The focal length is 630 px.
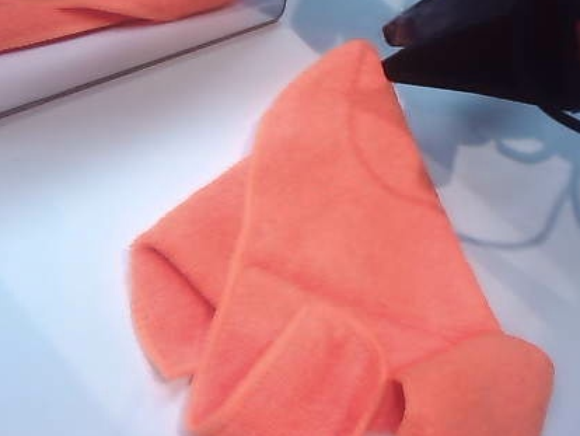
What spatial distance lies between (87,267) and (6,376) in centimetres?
4.8

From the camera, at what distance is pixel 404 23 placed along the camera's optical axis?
0.30 meters

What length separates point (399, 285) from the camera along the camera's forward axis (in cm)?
27.9

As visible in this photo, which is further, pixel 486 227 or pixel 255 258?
pixel 486 227

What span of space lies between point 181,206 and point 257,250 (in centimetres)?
3.4

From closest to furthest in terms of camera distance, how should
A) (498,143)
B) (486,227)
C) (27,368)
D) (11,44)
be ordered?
(27,368)
(11,44)
(486,227)
(498,143)

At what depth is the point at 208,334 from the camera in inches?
9.21

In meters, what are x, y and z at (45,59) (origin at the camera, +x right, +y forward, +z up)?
(-0.094, 0.257, 0.061)

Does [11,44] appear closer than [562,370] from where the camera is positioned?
Yes

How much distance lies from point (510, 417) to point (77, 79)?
222mm

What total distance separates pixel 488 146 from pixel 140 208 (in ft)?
0.69

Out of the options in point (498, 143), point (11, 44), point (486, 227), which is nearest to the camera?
point (11, 44)

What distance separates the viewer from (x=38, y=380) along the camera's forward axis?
0.706ft

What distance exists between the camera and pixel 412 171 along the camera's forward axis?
12.35 inches

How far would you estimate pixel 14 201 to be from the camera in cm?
24.4

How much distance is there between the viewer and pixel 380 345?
0.26m

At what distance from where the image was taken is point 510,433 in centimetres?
23.2

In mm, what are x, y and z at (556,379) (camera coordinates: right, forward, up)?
(131, 304, -79)

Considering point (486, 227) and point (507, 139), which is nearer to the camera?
point (486, 227)

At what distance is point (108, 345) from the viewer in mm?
229

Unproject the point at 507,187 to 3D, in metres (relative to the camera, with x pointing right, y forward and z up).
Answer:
(0.125, 0.360, 0.018)

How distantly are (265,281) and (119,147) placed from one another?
0.09 meters

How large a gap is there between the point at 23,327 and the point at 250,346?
0.255 ft
